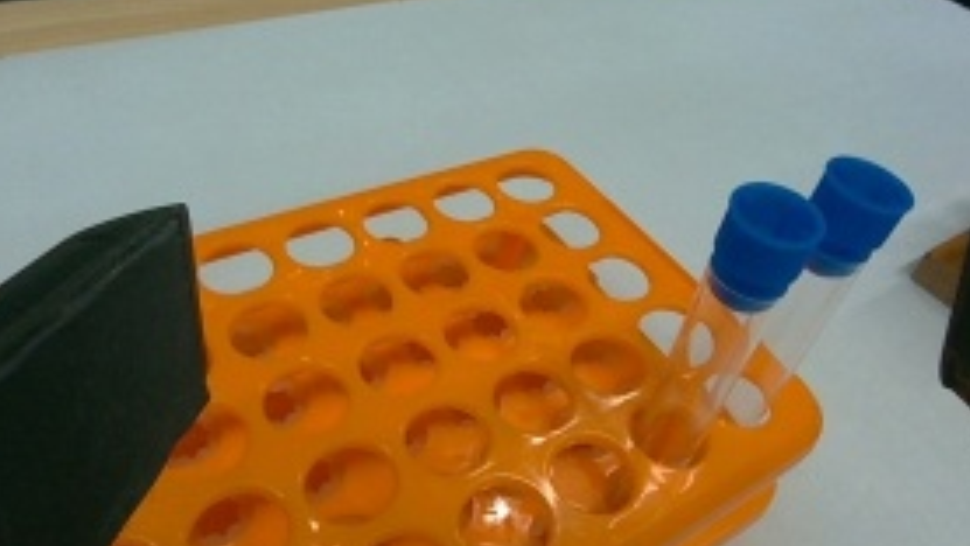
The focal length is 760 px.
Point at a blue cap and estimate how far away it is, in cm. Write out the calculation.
Pixel: (772, 232)
Endpoints: (732, 307), (790, 191)
Size in the image = sqrt((790 - 732)^2 + (307 - 191)^2) = 130 px
Real size: about 2.3 cm
Distance from the camera = focal length * real size / size in the image = 760 * 2.3 / 130 = 13.4 cm
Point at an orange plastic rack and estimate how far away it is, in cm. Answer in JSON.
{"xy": [411, 481], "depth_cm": 15.3}
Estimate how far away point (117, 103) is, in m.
0.317
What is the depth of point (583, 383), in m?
0.180
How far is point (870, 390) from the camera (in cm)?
25.4
